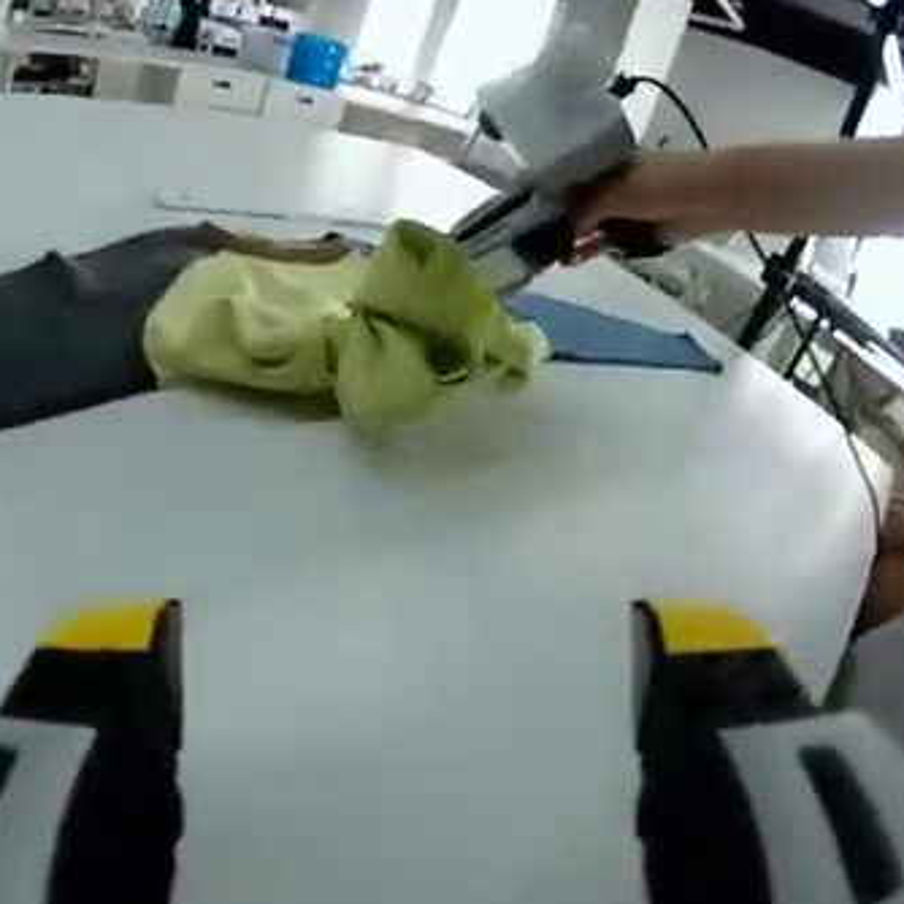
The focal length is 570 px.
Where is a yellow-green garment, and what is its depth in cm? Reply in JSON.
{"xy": [377, 334], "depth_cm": 27.1}
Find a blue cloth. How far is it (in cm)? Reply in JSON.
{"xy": [583, 334], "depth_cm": 53.1}
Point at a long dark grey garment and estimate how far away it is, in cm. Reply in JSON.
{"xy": [36, 342], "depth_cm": 24.9}
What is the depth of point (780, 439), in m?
0.495
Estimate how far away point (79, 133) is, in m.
0.612
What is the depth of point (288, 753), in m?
0.137
